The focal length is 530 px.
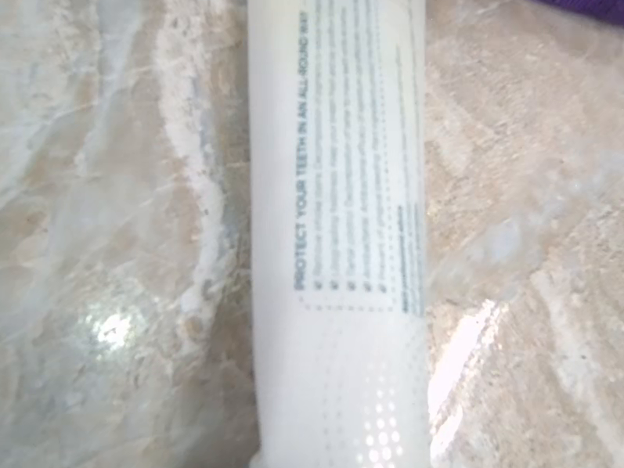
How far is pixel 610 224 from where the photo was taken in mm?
131

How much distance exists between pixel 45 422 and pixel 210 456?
0.029 metres

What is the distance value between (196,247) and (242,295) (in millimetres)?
13

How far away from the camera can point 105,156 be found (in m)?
0.108

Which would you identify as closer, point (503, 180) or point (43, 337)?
point (43, 337)

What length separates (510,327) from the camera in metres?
0.120

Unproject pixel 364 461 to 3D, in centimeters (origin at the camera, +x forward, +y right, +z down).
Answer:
(8.1, 0.8, 3.2)

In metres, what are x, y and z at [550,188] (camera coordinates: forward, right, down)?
(0.129, 0.060, -0.011)

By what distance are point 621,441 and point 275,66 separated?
0.111 m

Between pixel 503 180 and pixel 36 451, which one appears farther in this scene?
pixel 503 180

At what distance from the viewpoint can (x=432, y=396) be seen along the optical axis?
11.3cm

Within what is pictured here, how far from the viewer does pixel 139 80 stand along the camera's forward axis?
0.366 ft

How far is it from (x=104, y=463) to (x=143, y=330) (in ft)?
0.072

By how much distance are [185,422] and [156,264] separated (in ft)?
0.093

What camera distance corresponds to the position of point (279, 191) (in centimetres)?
9.7

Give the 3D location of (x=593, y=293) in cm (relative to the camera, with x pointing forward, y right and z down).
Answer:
(12.6, 6.9, 1.3)

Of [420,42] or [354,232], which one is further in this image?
[420,42]

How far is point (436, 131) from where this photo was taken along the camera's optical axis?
0.124 m

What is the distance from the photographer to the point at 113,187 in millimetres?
107

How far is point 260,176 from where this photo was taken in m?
0.100

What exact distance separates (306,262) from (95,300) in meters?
0.042
